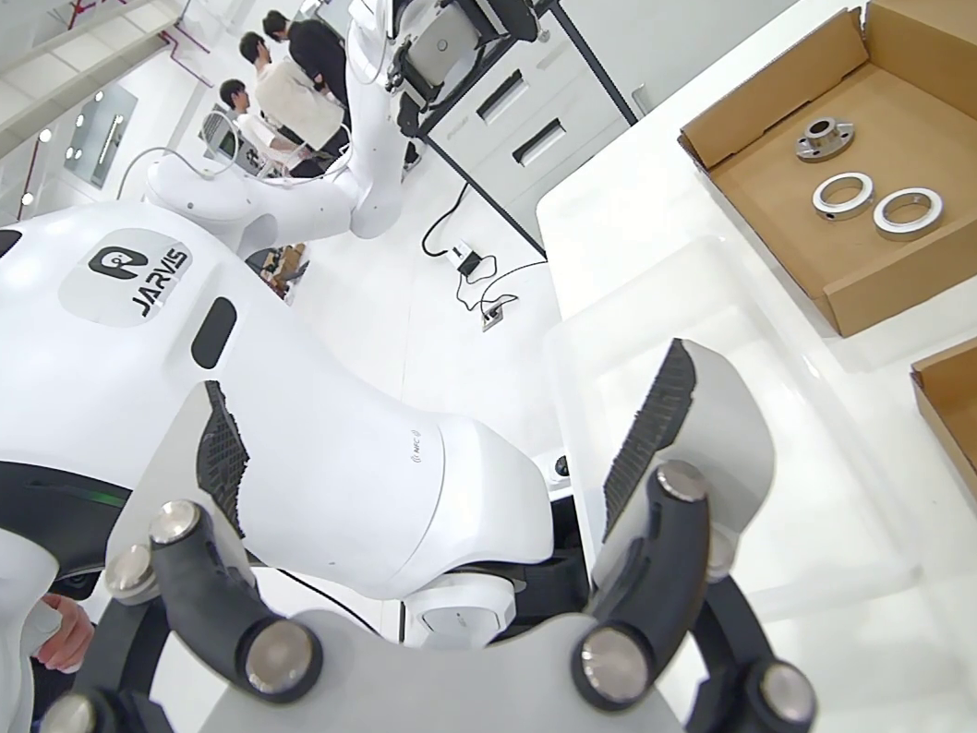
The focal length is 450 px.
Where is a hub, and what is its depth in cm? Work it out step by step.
Position in the image: (824, 139)
Endpoints: (797, 154), (850, 123)
Size in pixels = sqrt((850 - 797)^2 + (154 - 123)^2) = 61 px
Physical size ≈ 5.9 cm
Depth = focal length * physical size / size in pixels = 450 * 5.9 / 61 = 43.5 cm
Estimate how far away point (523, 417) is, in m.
1.490
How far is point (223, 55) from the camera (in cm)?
514.6
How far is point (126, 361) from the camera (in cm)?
27.6
